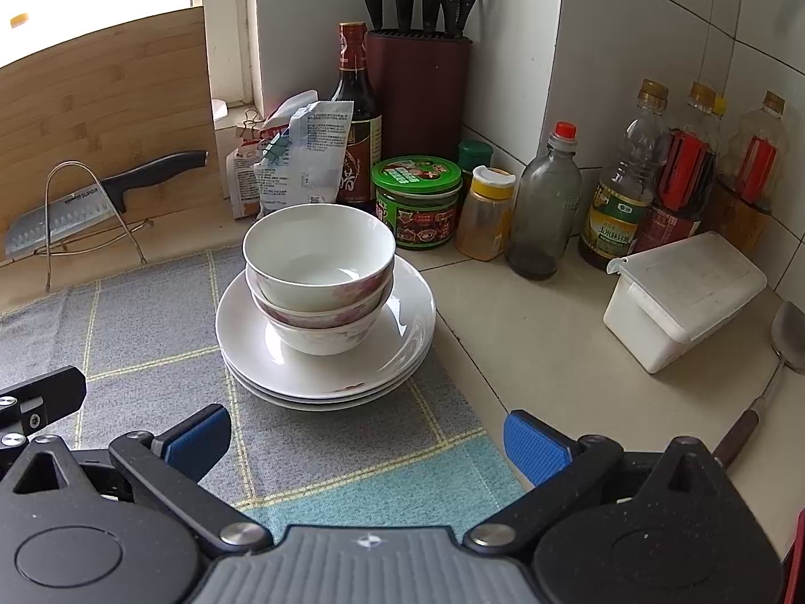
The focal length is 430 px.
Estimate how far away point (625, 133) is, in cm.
37.4
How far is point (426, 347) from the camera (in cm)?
31.3
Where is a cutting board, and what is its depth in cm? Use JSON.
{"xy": [118, 97], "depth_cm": 38.6}
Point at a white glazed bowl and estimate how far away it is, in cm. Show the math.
Position in the image: (312, 257)
Opposite edges: (247, 264), (394, 250)
Span in pixels = √((394 - 247)² + (264 - 250)²) = 148 px
Actual span ≈ 10.6 cm
Distance from the camera = focal length · actual span / span in pixels = 430 · 10.6 / 148 = 30.8 cm
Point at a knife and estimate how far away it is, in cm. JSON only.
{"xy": [84, 208], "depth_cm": 40.6}
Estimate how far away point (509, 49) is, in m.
0.386
